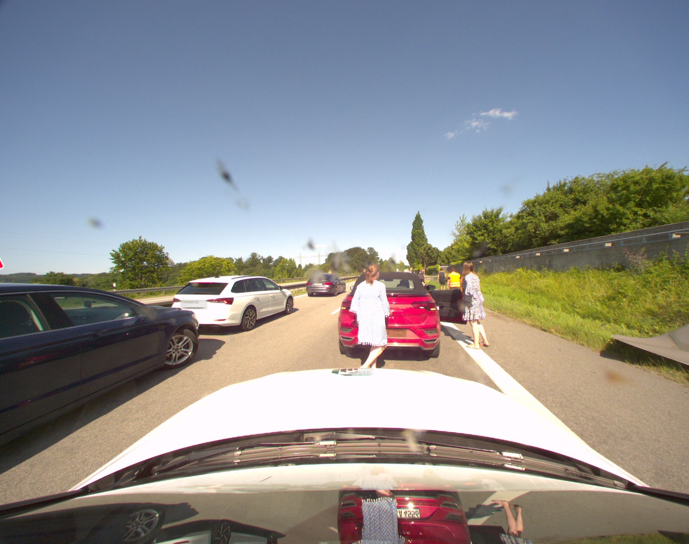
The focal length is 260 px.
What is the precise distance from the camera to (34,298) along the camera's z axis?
2.46m

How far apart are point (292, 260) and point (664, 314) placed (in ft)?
231

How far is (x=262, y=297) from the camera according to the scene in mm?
7612

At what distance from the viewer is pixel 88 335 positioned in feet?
8.97

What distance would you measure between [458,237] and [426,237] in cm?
2170

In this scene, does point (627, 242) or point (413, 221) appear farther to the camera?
point (413, 221)

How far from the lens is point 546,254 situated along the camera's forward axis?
14.6m

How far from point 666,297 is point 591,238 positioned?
591 cm

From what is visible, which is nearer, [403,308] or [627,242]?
[403,308]

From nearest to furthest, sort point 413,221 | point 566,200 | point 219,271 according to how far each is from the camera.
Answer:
point 566,200, point 219,271, point 413,221

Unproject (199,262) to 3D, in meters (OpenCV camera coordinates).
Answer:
(-23.96, -1.21, 41.14)

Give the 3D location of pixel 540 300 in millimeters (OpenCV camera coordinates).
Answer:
(8396, 1296, 11324)

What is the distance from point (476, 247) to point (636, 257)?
20.0 meters

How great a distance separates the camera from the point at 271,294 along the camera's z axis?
26.7 ft

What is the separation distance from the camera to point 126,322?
3267 mm

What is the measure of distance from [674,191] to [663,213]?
1102mm

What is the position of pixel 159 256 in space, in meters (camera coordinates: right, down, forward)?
(-24.33, -1.70, 33.03)

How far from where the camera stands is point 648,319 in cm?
673

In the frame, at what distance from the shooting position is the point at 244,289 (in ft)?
22.7

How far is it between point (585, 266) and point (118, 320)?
1640 cm

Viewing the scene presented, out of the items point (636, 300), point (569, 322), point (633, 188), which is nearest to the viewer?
point (569, 322)

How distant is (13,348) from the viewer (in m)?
2.18
